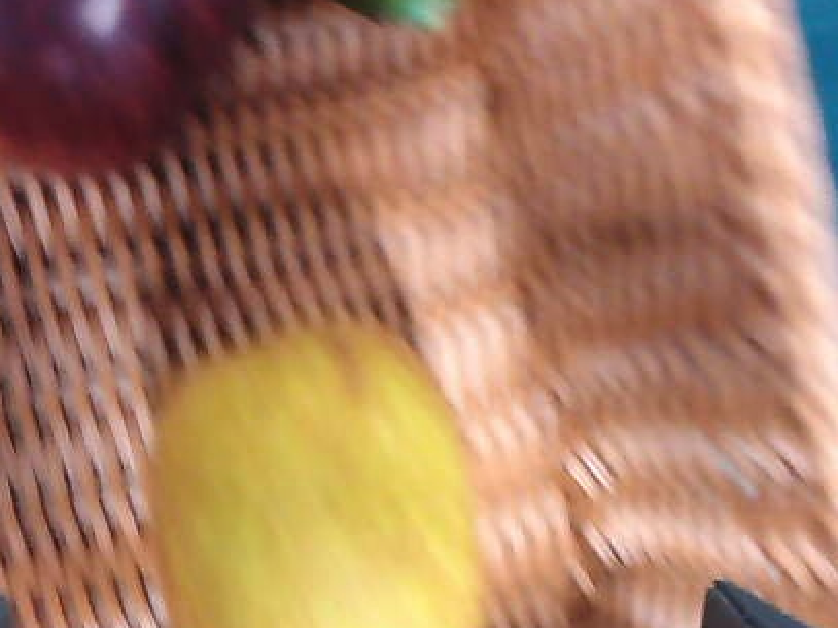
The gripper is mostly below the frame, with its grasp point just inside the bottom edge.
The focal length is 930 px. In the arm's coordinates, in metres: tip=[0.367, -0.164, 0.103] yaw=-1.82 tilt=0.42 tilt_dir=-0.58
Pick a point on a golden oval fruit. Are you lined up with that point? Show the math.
Golden oval fruit: pixel (316, 534)
Spot straight below the gripper: (347, 583)
Error right in the picture ≈ -0.005 m
Error up in the picture ≈ 0.007 m
Picture right, in the arm's axes = (cos(yaw), sin(yaw)) = (cos(-1.82), sin(-1.82)) = (-0.247, -0.969)
Picture up, in the arm's axes = (-sin(yaw), cos(yaw)) = (0.969, -0.247)
Move = error right · picture right + error up · picture up = -0.005 · (-0.247, -0.969) + 0.007 · (0.969, -0.247) = (0.008, 0.003) m
New position = tip + move = (0.367, -0.164) + (0.008, 0.003) = (0.375, -0.161) m
Length of the move = √(0.008² + 0.003²) = 0.009 m
Lined up (within 0.02 m)? 0.009 < 0.02, so yes
